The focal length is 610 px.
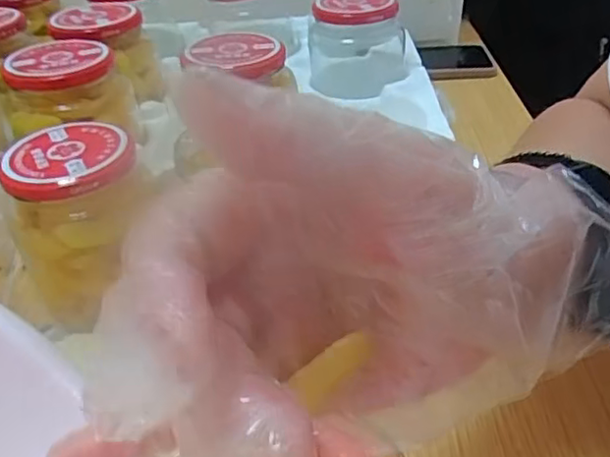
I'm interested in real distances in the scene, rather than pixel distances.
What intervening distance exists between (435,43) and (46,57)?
463 millimetres

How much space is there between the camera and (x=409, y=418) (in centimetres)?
18.6

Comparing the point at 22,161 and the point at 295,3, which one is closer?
the point at 22,161

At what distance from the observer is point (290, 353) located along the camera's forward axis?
0.17m

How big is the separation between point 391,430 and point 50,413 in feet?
0.51

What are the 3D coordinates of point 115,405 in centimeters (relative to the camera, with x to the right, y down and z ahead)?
(-3.5, 3.3, 12.0)

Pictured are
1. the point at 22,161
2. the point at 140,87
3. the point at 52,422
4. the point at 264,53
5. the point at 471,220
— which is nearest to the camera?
the point at 471,220

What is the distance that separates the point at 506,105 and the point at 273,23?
0.26 metres

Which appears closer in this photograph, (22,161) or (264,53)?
(22,161)

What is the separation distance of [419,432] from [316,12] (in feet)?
1.29

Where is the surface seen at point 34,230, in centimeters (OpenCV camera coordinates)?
(-14.8, 0.0, 36.0)

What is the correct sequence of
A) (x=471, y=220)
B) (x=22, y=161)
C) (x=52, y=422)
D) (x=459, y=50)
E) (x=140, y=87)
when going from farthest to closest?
(x=459, y=50) → (x=140, y=87) → (x=22, y=161) → (x=52, y=422) → (x=471, y=220)

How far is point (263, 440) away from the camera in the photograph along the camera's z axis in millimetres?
124

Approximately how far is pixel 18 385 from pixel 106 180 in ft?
0.37

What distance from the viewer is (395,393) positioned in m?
0.19

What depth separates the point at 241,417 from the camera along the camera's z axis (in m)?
0.13

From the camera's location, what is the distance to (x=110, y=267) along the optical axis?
37.1cm

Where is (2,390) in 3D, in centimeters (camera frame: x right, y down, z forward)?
(-12.7, 6.8, 27.9)

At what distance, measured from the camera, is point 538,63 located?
103.9 cm

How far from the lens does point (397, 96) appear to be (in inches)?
19.35

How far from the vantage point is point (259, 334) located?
0.17 meters

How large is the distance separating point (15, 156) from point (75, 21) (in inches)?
7.68
